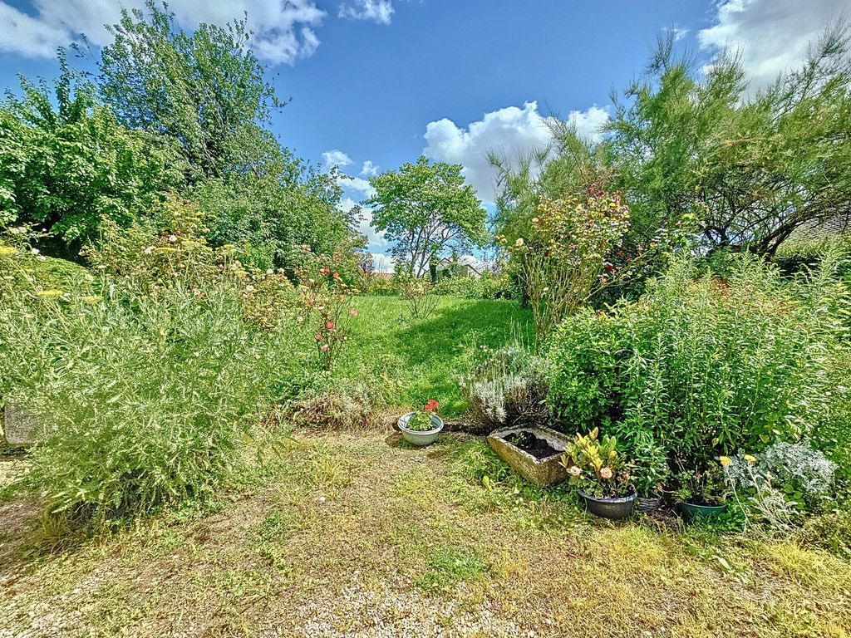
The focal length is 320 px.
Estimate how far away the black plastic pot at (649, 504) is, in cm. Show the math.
Edges: (635, 504), (661, 504)
True span ≈ 16.8 cm
Span in the image = 661 − 635 = 26 px
Distance from the camera = focal length × true span ÷ span in the image = 320 × 16.8 ÷ 26 = 206.8 cm
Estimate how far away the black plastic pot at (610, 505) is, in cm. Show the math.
Edges: (579, 495), (636, 498)
True span ≈ 36.2 cm
Span in the image = √((636 − 579)² + (498 − 495)²) = 57 px
Distance from the camera = focal length × true span ÷ span in the image = 320 × 36.2 ÷ 57 = 203.2 cm
